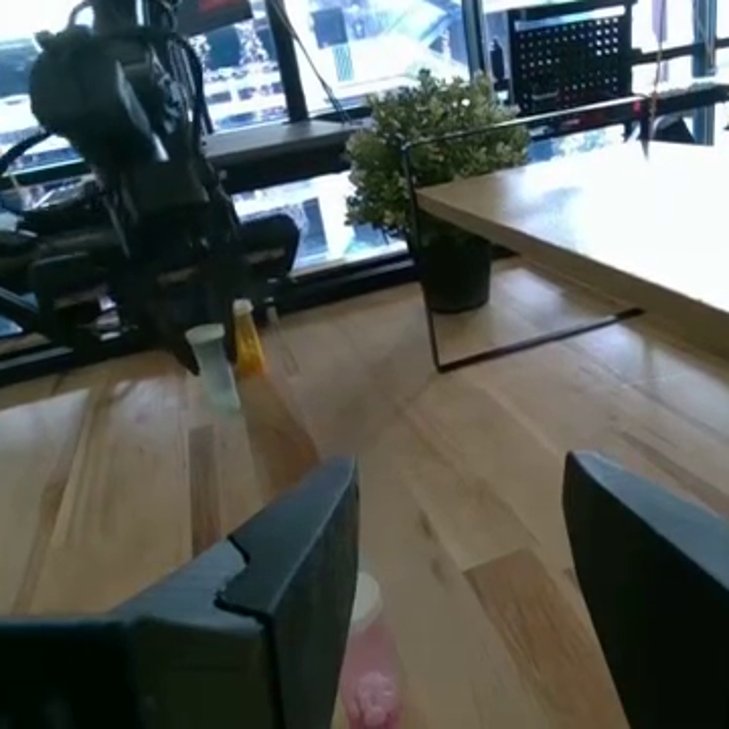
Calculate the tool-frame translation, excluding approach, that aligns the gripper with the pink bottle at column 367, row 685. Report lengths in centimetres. Move the gripper 2.8 cm to the left and 16.9 cm down.
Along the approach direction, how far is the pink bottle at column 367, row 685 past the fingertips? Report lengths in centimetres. The pink bottle at column 367, row 685: 11.6 cm.
